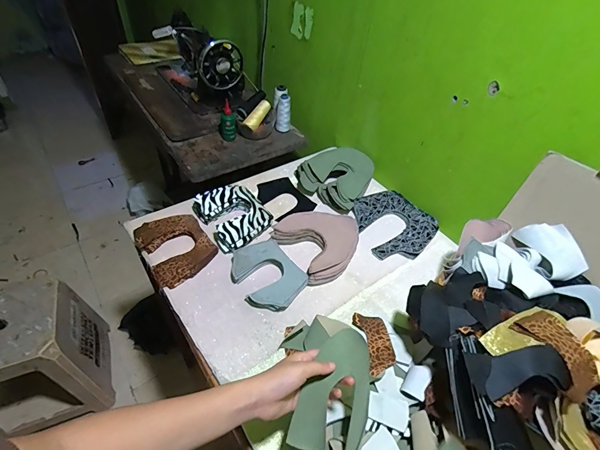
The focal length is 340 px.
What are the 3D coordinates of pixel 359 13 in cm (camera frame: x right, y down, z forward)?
(13.4, -47.7, 76.1)

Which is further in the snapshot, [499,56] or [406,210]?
[406,210]

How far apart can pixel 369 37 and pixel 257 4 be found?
44.7 centimetres

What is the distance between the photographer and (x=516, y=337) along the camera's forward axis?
1.531ft

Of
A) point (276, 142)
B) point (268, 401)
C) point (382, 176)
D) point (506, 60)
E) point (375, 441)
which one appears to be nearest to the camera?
point (268, 401)

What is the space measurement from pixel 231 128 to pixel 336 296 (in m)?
0.583

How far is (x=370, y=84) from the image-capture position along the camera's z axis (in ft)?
2.693

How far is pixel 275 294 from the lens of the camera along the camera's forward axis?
64.1 centimetres

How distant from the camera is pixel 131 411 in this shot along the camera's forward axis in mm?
346

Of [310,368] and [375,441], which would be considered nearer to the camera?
[310,368]

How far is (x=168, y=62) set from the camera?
1.234 m

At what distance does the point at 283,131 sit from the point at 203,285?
570 mm

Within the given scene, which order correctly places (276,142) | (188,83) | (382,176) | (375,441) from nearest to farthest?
(375,441), (382,176), (276,142), (188,83)

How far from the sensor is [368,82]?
0.823 m

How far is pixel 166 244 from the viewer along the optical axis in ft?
2.363

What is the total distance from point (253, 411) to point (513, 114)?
0.624 meters

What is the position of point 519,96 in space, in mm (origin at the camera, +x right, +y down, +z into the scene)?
(371, -218, 571)

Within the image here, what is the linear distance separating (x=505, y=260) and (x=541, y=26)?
36.4cm

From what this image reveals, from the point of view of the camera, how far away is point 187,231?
73.9 cm

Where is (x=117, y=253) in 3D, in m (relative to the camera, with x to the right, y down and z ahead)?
(-0.848, 0.130, 1.568)

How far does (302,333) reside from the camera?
60.9 cm

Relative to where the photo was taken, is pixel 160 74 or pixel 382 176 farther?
pixel 160 74

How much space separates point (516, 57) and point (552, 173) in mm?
198
